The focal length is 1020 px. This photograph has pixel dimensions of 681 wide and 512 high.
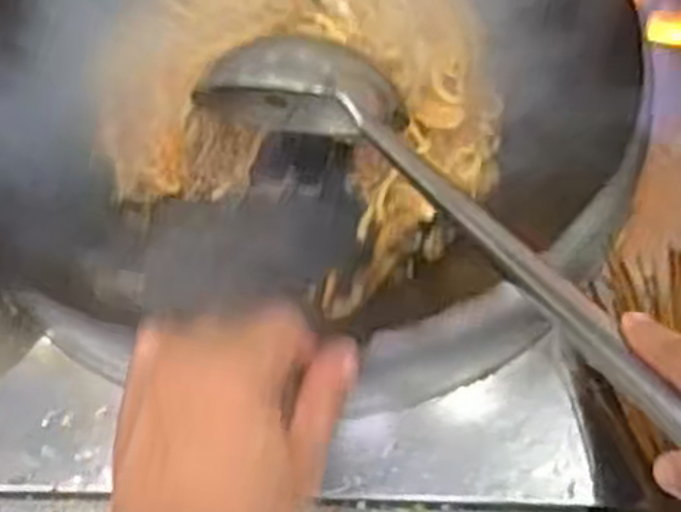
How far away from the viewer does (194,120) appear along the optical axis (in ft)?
2.26

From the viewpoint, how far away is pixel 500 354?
76.8 cm

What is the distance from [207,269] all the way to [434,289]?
14.1 cm

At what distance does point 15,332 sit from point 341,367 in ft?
1.34

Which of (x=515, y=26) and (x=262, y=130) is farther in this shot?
(x=262, y=130)

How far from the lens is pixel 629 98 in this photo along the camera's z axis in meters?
0.60

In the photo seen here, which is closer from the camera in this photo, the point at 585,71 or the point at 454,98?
the point at 585,71

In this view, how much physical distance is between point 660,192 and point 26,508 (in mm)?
547

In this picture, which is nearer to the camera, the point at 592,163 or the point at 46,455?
the point at 592,163

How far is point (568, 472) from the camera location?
0.72 metres

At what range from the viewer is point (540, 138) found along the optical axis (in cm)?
61.5

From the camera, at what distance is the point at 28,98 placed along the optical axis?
611 millimetres

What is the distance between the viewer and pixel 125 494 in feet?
1.34

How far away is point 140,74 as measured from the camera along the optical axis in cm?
71.2

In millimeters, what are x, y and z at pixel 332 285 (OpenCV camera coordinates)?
(-5, 18, 620)

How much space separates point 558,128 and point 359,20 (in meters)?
0.16

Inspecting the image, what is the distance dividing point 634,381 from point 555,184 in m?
0.19

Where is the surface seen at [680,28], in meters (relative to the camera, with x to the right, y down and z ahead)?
(0.220, -0.148, 0.689)

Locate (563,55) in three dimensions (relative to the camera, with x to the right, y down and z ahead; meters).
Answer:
(0.131, -0.118, 0.619)

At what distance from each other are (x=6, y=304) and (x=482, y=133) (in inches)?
15.41

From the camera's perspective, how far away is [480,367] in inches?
30.44
